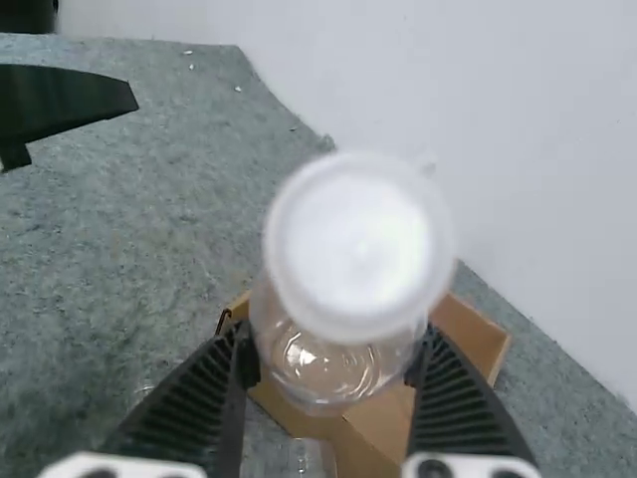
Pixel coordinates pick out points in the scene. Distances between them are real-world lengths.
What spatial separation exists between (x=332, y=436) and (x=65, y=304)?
18.3 centimetres

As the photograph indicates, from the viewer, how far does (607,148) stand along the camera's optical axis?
1.199ft

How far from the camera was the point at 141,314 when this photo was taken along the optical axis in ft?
0.969

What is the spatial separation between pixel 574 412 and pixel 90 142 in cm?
47.6

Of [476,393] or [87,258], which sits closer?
[476,393]

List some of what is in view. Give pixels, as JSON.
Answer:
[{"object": "spray-topped bottle", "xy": [348, 248]}]

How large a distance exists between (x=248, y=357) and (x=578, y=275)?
37.6cm

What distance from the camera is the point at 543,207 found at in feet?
1.345

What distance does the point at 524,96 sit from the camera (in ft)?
1.308

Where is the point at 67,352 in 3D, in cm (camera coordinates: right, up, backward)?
(-15.1, -6.5, -26.0)

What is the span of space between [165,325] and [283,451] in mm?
110

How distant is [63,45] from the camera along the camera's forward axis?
20.12 inches

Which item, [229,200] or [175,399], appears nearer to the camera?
[175,399]

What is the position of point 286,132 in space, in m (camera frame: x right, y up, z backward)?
(-0.053, 0.131, -0.549)

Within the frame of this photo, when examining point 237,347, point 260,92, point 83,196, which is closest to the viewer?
point 237,347

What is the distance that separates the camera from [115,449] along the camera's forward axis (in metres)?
0.077

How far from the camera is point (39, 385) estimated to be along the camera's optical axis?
0.242 meters

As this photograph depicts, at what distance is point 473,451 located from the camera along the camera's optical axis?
0.080 metres
